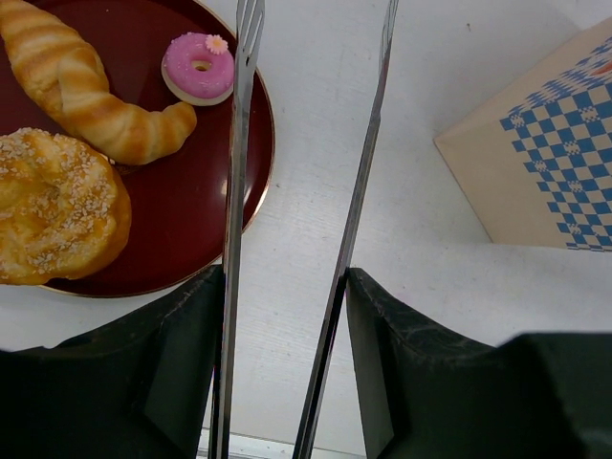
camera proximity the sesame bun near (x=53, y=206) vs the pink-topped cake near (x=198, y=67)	The sesame bun
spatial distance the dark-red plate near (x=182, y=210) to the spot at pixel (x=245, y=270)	8.8 cm
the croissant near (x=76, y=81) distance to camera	29.6 cm
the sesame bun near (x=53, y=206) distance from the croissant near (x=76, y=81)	10.2 cm
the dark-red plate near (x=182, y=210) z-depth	37.6 cm
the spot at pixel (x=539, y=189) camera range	35.3 cm
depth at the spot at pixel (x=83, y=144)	28.5 cm
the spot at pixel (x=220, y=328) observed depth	13.4 cm
